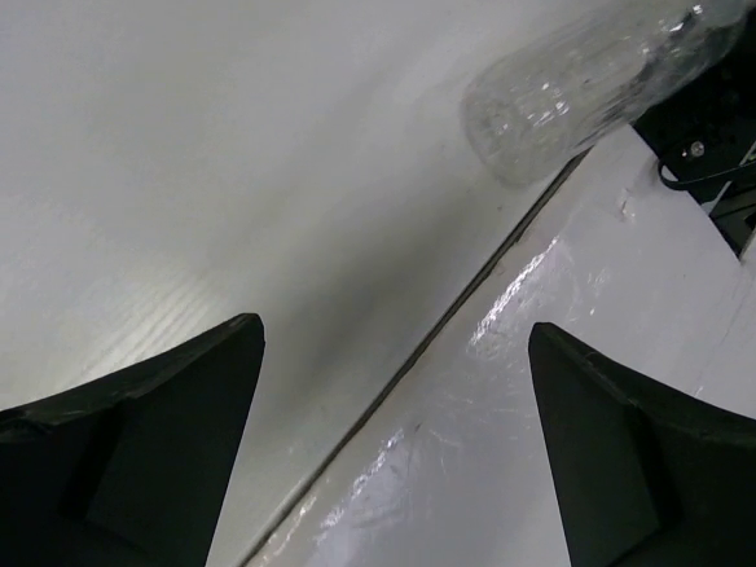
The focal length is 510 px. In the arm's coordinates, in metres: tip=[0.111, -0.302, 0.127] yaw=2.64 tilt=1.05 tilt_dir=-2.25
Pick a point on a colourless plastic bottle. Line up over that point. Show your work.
Colourless plastic bottle: at (545, 101)
Where the gripper would land: (335, 337)
Offset right in the picture ~ 0.120 m
Offset up in the picture ~ 0.142 m
Picture right, in the arm's axes = (cos(yaw), sin(yaw)) = (cos(2.64), sin(2.64)) = (-0.877, 0.481)
Picture up, in the arm's axes = (-sin(yaw), cos(yaw)) = (-0.481, -0.877)
Move = offset right * picture right + offset up * picture up = 0.120 * (-0.877, 0.481) + 0.142 * (-0.481, -0.877) = (-0.174, -0.067) m
Target = tip + move = (0.111, -0.302) + (-0.174, -0.067) = (-0.063, -0.369) m
Length of the move = sqrt((-0.174)**2 + (-0.067)**2) = 0.186 m
Lined up before the move (within 0.02 m)? 0.186 >= 0.02, so no
